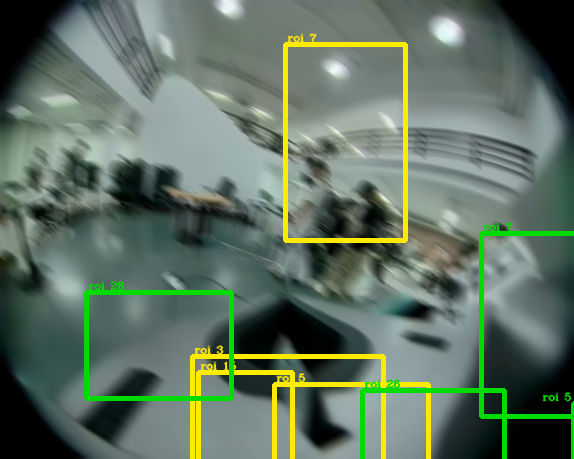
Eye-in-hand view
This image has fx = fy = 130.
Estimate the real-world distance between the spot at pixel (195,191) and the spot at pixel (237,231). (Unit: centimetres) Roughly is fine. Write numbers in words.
one hundred forty-one centimetres

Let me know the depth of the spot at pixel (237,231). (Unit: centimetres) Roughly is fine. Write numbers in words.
two hundred eighty-six centimetres

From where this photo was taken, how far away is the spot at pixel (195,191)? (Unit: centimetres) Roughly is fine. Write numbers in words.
one hundred fifty-seven centimetres

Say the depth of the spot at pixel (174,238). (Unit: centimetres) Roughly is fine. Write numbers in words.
one hundred seventy-one centimetres

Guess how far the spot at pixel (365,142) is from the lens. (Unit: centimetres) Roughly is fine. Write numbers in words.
three hundred twenty-eight centimetres

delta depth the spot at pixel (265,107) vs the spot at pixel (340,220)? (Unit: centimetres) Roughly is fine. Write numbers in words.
one hundred seventy centimetres

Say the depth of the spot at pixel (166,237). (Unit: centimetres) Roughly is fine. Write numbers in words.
one hundred sixty-four centimetres

